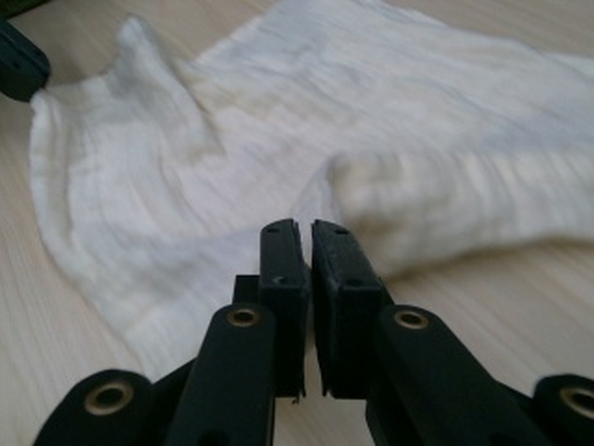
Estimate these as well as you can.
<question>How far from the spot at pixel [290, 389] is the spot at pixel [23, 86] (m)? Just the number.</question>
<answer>0.205</answer>
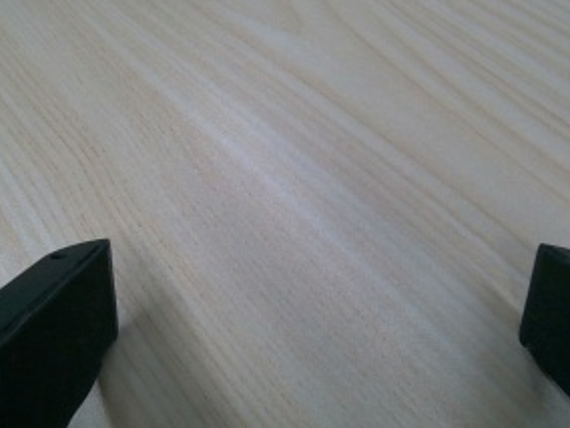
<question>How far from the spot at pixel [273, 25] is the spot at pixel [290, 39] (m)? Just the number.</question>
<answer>0.009</answer>
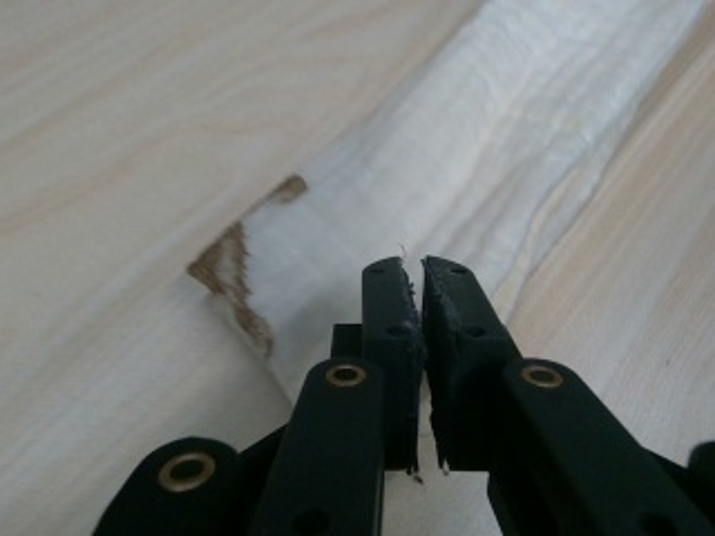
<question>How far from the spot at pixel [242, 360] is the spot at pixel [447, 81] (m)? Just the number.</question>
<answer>0.122</answer>
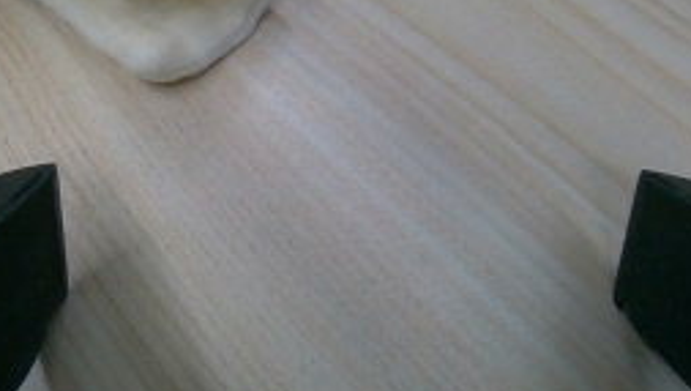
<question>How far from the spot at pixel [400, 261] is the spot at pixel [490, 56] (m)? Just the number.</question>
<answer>0.047</answer>
